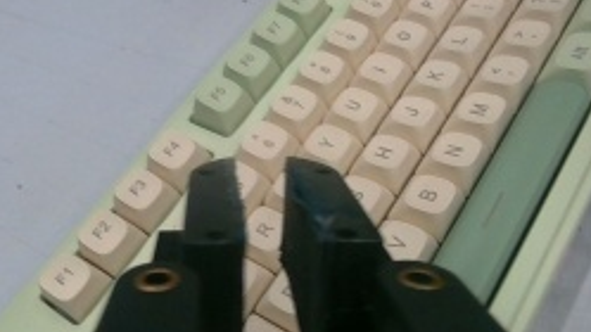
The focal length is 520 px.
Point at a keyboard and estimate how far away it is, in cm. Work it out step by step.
Location: (440, 72)
Endpoints: (225, 53), (538, 304)
Size in the image = sqrt((538 - 225)**2 + (304 - 53)**2) = 401 px
Physical size ~ 13.6 cm
Depth = focal length * physical size / size in the image = 520 * 13.6 / 401 = 17.6 cm
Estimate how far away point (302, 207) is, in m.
0.096
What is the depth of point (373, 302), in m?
0.084
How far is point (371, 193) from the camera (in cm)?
16.0
